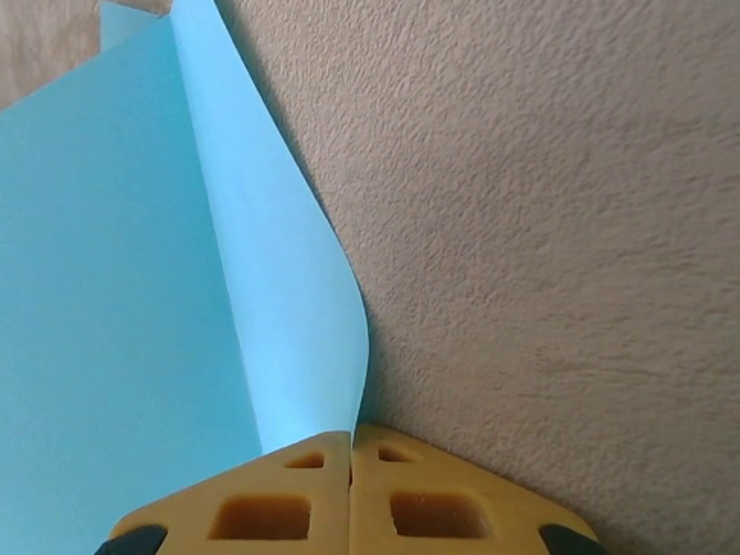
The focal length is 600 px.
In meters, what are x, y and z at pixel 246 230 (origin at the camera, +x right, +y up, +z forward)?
(-0.020, 0.008, 0.097)

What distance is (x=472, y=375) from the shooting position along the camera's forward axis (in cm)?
7.4

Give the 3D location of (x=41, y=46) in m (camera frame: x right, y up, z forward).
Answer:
(-0.077, 0.054, 0.135)

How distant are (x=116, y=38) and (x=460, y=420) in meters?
0.088

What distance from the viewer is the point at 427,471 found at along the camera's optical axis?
0.254ft

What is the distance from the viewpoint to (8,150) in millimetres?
93

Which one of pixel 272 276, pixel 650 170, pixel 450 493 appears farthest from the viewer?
pixel 272 276

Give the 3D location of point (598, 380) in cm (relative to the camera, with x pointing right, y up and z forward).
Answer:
(2.3, -1.0, 6.2)

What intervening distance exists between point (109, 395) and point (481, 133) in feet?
0.268

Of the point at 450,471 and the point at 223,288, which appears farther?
the point at 223,288

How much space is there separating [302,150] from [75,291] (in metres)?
0.049

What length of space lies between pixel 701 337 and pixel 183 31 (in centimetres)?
8.3

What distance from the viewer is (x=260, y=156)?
8.7 centimetres

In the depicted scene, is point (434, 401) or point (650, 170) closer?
point (650, 170)

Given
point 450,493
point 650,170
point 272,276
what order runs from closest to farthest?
point 650,170 < point 450,493 < point 272,276

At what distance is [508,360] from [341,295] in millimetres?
26

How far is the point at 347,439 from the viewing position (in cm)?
8.7

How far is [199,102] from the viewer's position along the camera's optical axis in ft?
0.313

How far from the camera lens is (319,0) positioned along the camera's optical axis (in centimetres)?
7.1

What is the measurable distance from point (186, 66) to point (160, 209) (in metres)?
0.024

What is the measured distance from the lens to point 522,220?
6.2cm

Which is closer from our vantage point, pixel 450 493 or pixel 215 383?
pixel 450 493

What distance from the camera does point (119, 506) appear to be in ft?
0.372
